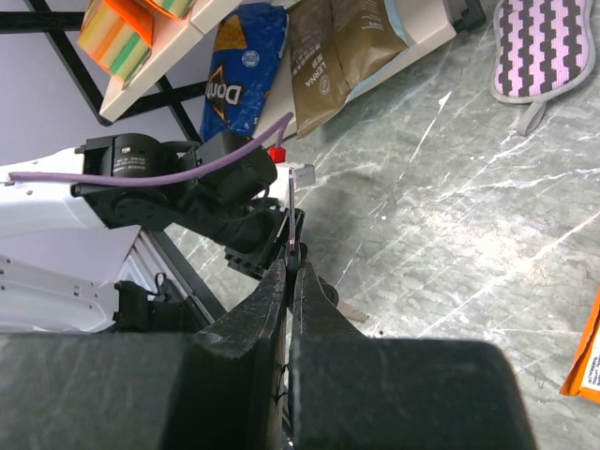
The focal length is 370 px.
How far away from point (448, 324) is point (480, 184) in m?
0.154

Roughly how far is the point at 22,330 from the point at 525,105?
0.662 metres

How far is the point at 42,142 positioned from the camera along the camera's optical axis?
2.211ft

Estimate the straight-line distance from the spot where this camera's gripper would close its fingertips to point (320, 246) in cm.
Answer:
36.7

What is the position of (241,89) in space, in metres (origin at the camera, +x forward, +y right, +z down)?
(0.628, -0.112, -0.228)

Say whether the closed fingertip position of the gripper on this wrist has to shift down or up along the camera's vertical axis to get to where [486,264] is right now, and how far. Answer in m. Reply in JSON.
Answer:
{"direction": "down", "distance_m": 0.024}

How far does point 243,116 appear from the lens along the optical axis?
24.67 inches

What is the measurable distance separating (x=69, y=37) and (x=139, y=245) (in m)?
0.443

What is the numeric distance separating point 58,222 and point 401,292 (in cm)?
35.3

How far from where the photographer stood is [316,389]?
31mm

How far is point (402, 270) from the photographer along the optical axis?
42.6 cm

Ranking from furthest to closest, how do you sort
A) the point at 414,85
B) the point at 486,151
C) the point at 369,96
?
the point at 369,96 > the point at 414,85 > the point at 486,151

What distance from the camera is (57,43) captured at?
21.75 inches

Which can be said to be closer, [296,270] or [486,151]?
[296,270]

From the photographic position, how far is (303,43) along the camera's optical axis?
57.9 cm

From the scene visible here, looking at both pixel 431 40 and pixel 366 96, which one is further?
pixel 366 96

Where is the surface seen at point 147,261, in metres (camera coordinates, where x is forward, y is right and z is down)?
(0.804, -0.349, 0.083)

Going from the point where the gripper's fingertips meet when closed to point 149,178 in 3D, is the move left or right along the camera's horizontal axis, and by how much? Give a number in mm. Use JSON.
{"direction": "left", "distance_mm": 130}

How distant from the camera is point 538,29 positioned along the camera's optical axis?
384 millimetres

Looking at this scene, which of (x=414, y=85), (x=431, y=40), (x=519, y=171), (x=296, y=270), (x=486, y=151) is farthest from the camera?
(x=414, y=85)

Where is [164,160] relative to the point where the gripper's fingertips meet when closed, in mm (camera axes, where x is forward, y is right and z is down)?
(203, -131, -78)

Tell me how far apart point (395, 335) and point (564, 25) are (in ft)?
1.200

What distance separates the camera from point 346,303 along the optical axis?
0.461m

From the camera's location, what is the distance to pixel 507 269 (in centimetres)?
35.7

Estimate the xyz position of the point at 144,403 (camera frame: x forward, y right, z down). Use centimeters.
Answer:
(3.0, -1.3, 1.5)

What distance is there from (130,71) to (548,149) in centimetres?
52.1

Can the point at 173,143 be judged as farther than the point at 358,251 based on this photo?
No
